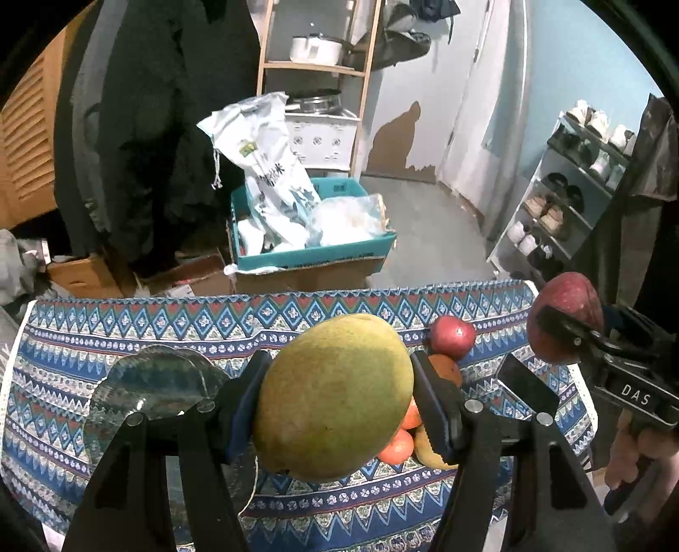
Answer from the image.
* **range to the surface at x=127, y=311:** 310 millimetres
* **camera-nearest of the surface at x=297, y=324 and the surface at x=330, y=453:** the surface at x=330, y=453
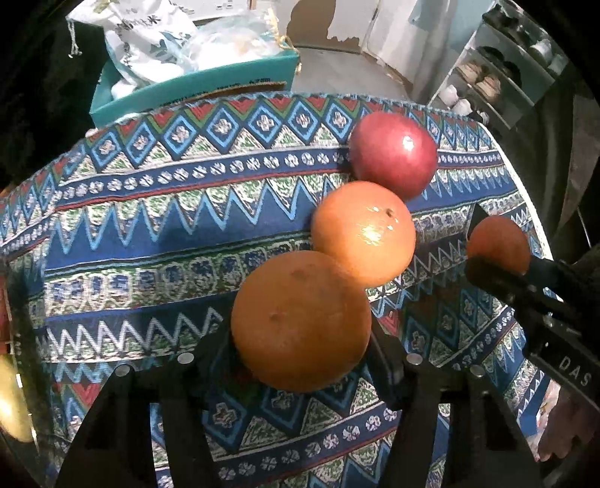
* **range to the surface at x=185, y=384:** 60 millimetres
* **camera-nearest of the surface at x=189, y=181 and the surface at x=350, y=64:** the surface at x=189, y=181
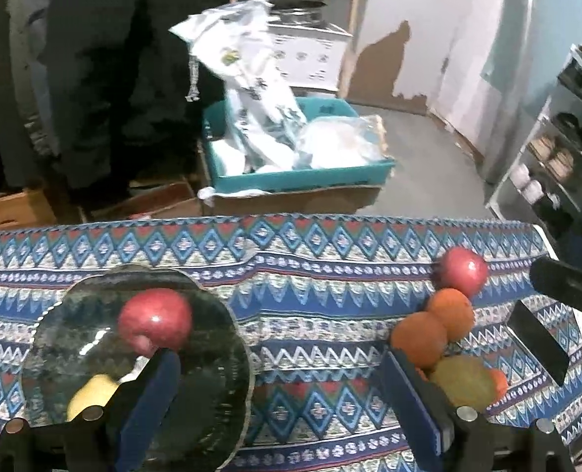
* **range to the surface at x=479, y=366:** 251 millimetres
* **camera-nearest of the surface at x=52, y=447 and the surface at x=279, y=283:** the surface at x=52, y=447
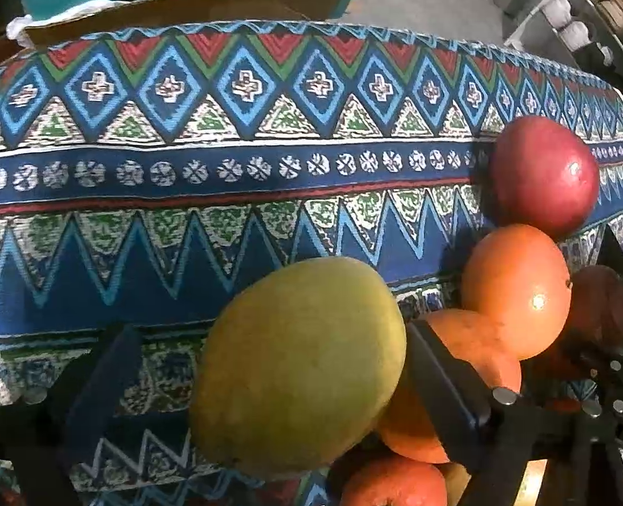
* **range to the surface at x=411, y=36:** 176 millimetres
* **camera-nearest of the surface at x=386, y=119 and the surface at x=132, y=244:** the surface at x=132, y=244
